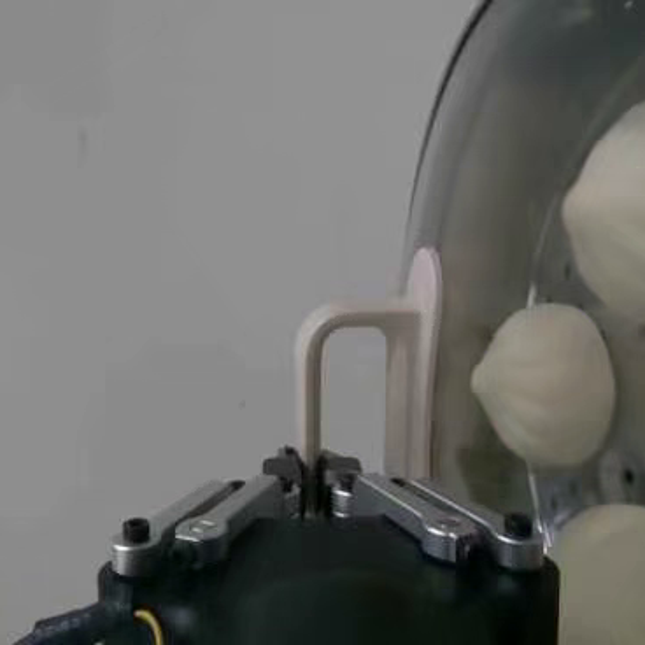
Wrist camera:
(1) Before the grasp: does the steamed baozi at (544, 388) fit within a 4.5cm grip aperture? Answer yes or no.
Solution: No
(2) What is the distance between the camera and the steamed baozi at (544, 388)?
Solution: I'd say 25.1cm.
